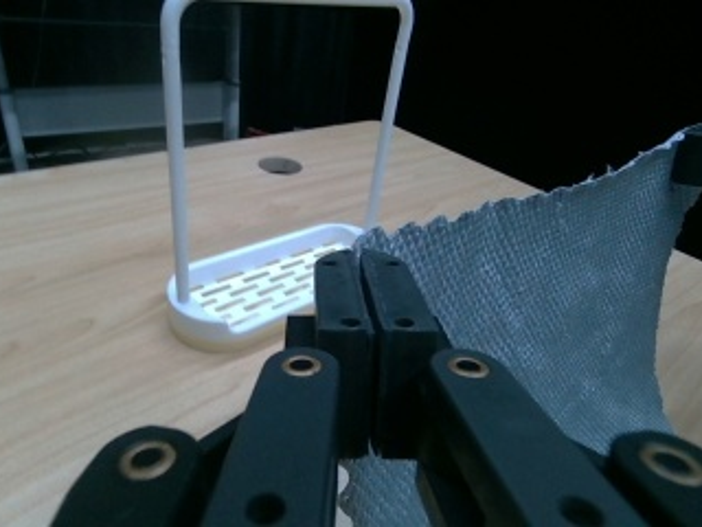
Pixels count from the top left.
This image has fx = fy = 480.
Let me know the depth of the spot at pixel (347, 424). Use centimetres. Roughly 8.2 centimetres from the viewpoint.
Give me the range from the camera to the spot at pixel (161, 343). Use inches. Approximately 10.9 inches.
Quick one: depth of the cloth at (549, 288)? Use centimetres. That's 18.6 centimetres.
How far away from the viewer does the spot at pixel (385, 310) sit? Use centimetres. Approximately 8.5 centimetres.
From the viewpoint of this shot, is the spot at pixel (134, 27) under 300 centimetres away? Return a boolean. true
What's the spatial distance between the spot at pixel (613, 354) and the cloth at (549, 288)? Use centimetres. approx 5.9 centimetres
